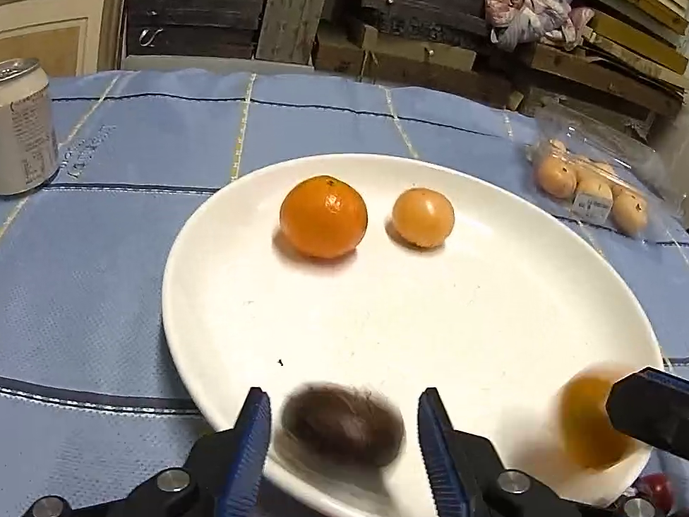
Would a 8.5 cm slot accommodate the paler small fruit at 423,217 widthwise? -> yes
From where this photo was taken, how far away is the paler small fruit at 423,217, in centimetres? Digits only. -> 25.8
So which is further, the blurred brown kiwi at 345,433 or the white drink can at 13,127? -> white drink can
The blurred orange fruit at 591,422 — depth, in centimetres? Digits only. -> 12.4
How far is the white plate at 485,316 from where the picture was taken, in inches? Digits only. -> 9.4
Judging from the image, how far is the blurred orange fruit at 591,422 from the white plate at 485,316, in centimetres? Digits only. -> 11.9
